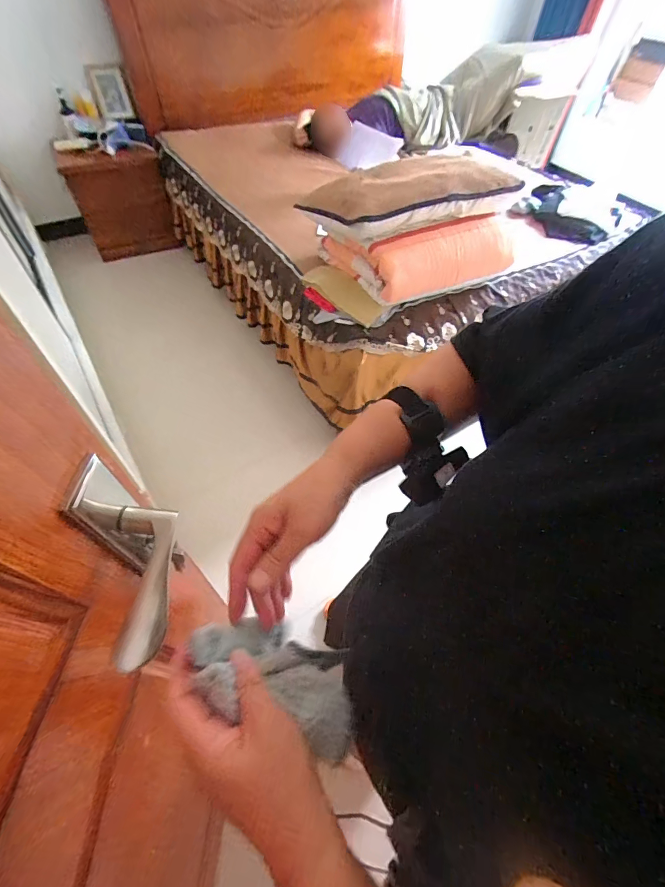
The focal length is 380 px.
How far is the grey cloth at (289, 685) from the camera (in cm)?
28.0
